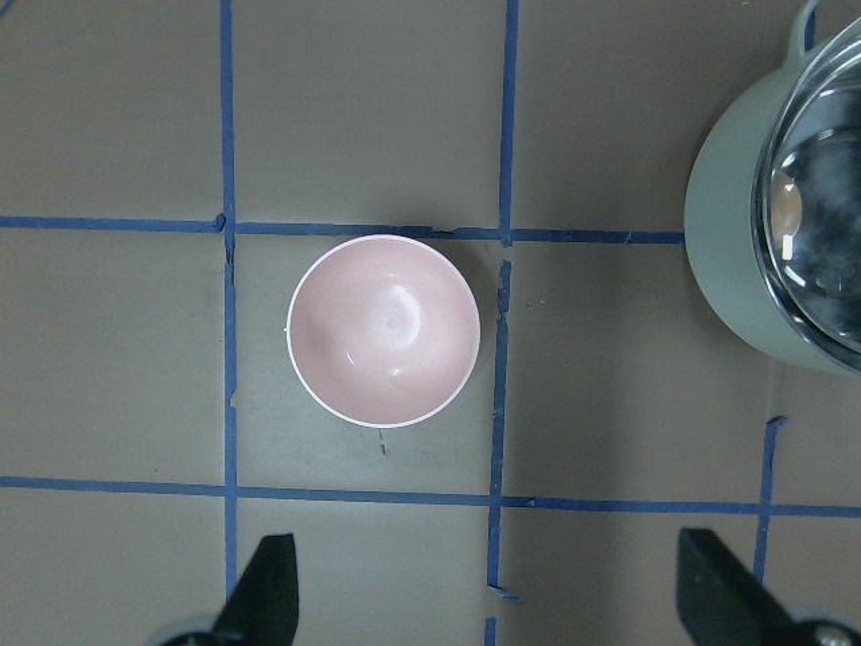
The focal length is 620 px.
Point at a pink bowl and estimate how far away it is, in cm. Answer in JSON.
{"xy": [385, 331], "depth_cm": 53.8}
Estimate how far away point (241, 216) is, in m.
0.539
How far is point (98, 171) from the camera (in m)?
0.538
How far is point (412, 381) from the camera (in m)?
0.529
